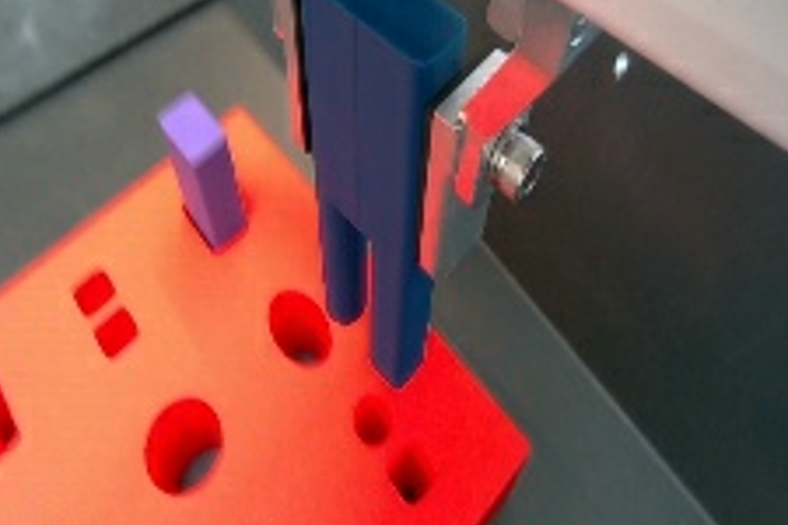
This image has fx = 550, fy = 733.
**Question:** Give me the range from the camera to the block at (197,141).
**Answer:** Roughly 26.2 cm.

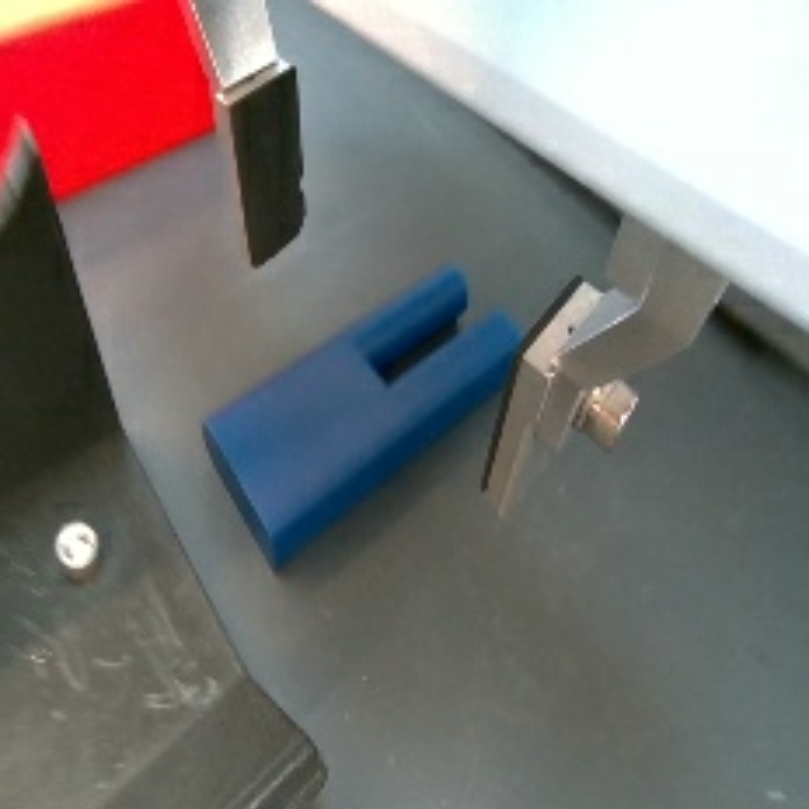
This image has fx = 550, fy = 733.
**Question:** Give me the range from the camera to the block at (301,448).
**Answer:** Roughly 15.3 cm.

